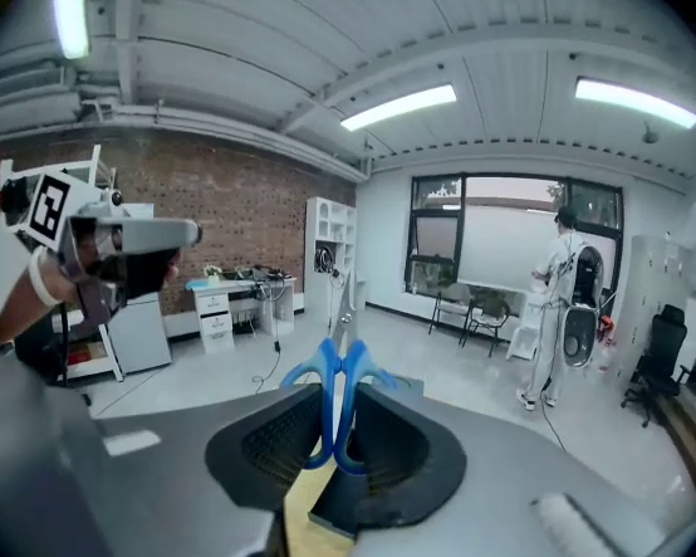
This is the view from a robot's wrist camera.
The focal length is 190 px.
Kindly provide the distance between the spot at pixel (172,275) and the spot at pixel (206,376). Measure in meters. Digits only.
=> 1.75
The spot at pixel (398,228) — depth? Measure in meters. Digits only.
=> 3.20
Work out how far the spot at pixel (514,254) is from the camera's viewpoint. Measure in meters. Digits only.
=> 2.22
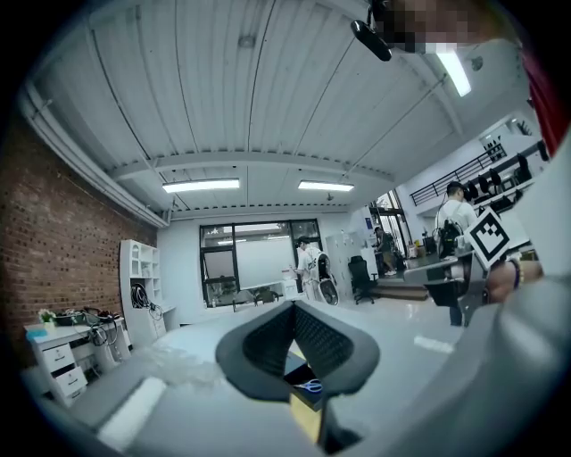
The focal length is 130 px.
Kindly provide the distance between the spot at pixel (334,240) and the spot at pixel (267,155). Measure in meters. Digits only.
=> 2.59
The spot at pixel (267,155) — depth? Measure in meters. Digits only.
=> 1.73
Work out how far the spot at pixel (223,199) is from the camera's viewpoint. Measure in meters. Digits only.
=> 2.76
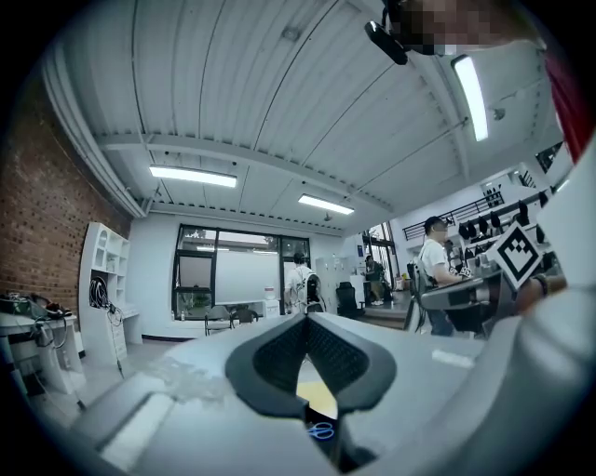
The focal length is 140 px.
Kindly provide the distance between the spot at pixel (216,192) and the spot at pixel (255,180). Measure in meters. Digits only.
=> 0.83
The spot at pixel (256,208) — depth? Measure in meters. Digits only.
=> 2.95
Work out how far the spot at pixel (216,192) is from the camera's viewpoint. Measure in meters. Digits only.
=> 2.25
